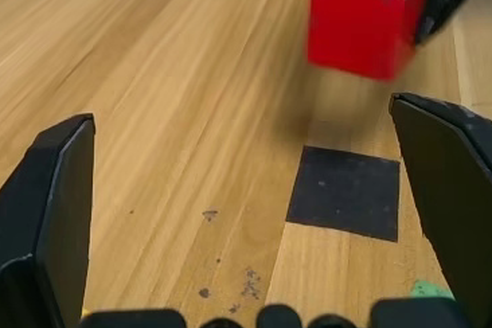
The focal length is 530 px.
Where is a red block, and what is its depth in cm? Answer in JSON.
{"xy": [364, 4], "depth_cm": 22.6}
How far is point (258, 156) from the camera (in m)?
0.285
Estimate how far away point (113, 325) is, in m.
0.062
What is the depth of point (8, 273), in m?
0.075
